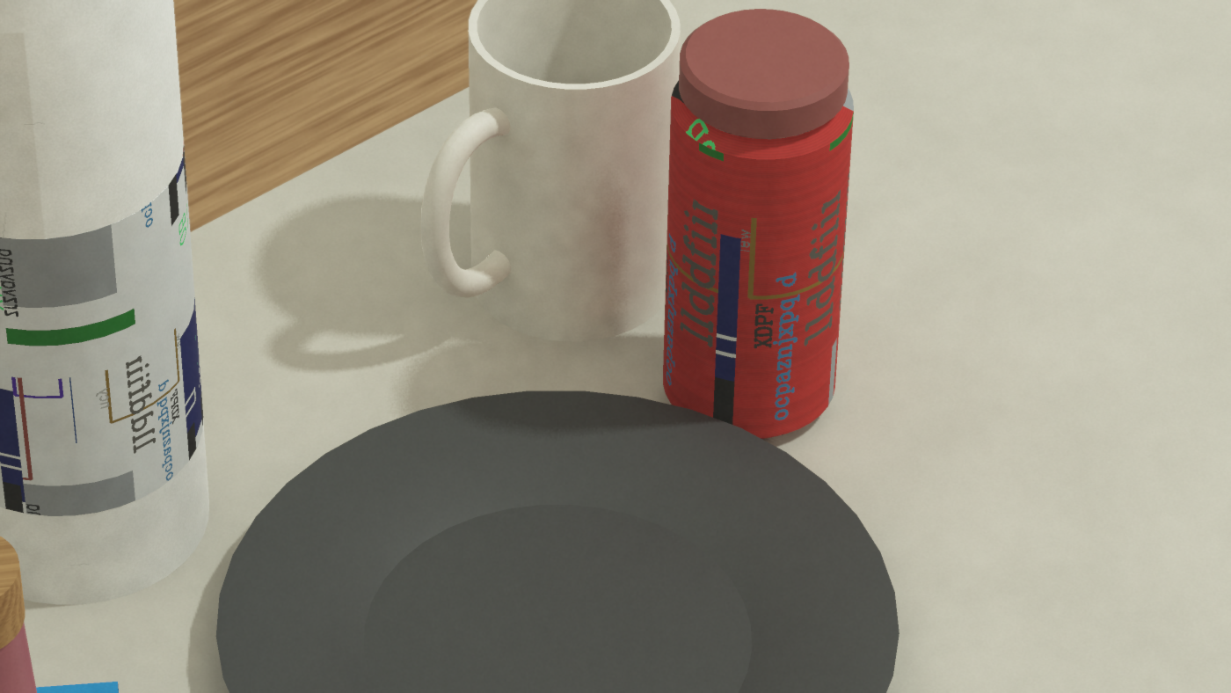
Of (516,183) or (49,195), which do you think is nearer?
(49,195)

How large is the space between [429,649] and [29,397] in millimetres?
154

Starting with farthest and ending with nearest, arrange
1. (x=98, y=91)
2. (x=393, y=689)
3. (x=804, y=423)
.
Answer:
1. (x=804, y=423)
2. (x=393, y=689)
3. (x=98, y=91)

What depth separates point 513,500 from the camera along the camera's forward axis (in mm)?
1333

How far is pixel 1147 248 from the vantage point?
145.0 centimetres

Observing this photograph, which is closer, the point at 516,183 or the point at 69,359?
the point at 69,359

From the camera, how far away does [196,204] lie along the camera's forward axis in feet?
8.161

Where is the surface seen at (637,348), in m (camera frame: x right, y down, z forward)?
(0.008, 0.001, 1.402)

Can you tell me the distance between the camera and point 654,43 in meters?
1.387

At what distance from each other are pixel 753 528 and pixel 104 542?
21.6cm

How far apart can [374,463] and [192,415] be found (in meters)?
0.076

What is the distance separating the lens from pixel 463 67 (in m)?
2.603

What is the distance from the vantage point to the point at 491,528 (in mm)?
1324

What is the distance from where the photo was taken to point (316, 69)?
8.524 feet

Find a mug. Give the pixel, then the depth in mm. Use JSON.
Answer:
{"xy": [562, 165], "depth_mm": 1353}

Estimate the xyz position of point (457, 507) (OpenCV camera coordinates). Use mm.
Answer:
(-53, 55, 1328)

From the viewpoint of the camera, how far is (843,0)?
156.7 centimetres

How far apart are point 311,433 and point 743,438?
0.495ft
